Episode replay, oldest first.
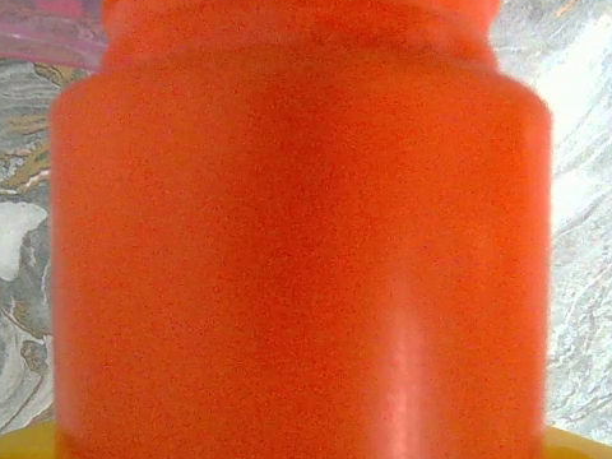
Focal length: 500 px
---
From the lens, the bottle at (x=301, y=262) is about 2 inches away.
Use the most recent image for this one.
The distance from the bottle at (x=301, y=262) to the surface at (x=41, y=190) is 3 inches.
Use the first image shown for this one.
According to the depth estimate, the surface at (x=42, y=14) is 4 inches from the camera.
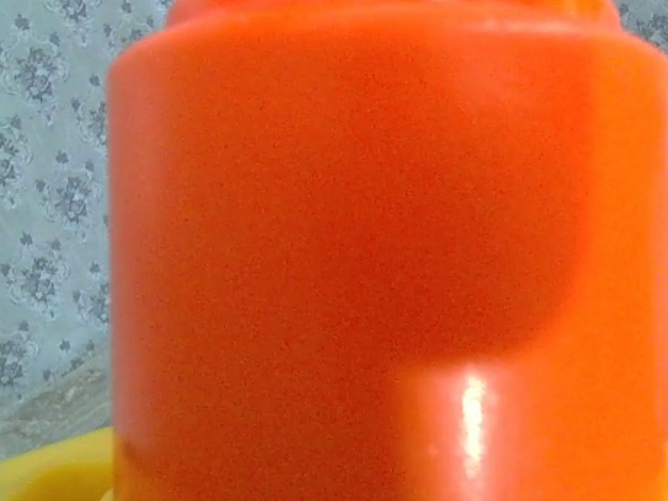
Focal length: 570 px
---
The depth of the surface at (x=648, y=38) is 21 inches.
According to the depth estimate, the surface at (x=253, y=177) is 2 inches from the camera.
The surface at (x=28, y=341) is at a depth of 24 inches.
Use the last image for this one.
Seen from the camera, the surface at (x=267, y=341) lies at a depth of 2 inches.
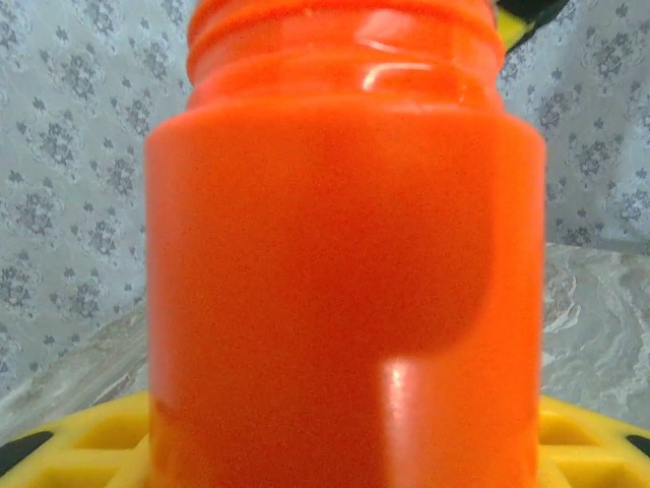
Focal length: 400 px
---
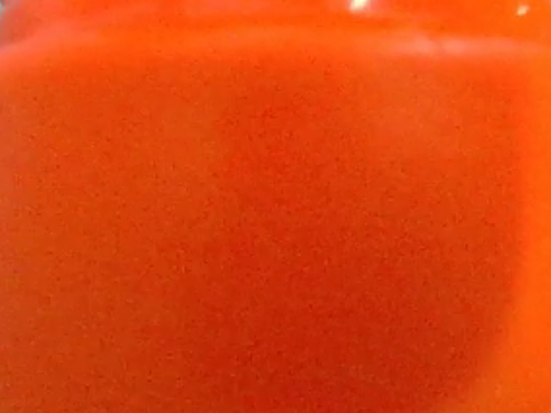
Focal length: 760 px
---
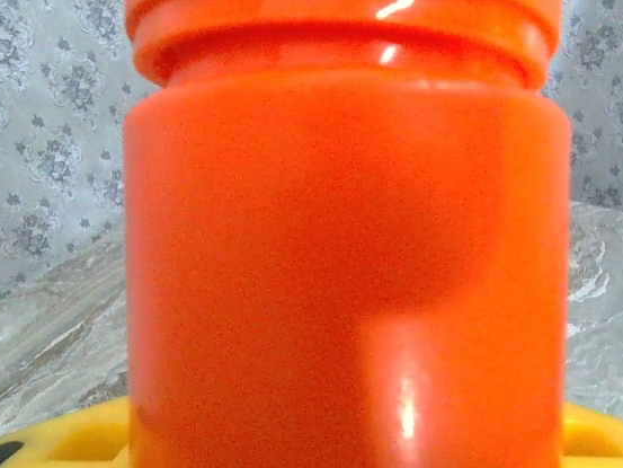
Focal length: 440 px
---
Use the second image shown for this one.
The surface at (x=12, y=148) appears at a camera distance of 22 inches.
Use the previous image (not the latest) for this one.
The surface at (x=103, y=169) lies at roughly 2 inches from the camera.
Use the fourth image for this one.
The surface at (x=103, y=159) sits 2 inches from the camera.
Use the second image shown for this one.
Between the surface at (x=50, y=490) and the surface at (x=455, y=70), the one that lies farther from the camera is the surface at (x=50, y=490).
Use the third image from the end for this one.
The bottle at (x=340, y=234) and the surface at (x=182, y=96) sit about 26 inches from each other.
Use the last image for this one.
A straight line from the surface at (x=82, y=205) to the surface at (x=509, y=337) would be 23 inches long.
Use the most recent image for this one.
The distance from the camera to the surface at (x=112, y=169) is 22 inches.
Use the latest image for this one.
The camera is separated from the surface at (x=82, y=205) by 22 inches.
